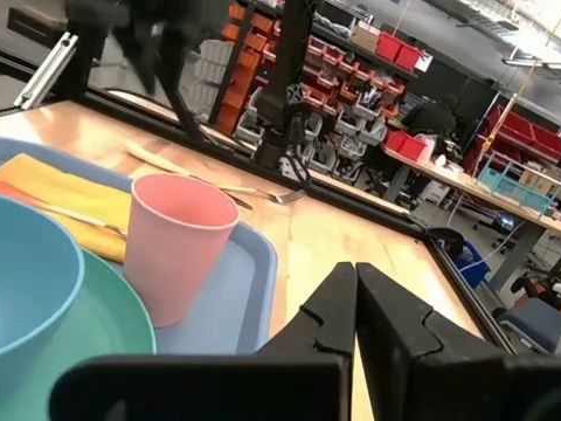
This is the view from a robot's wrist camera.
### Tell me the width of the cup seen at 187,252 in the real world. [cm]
I'd say 6.5 cm.

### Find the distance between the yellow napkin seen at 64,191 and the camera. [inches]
Roughly 15.5 in.

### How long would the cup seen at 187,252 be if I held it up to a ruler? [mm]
close to 97 mm

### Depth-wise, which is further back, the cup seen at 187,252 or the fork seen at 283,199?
The farther one is the fork.

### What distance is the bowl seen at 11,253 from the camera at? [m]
About 0.251 m from the camera.

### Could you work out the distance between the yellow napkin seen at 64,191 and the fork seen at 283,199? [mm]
Best guess: 338 mm.

